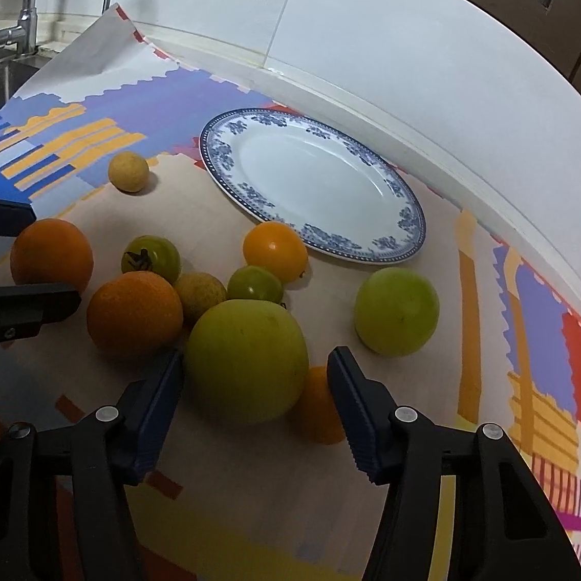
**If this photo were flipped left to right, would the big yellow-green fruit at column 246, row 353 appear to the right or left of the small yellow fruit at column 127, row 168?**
left

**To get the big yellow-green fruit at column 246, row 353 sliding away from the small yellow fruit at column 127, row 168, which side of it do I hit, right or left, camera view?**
left

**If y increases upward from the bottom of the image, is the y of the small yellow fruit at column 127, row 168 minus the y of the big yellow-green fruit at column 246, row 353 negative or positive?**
positive

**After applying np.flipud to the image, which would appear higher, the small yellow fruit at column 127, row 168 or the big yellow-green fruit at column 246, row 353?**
the big yellow-green fruit

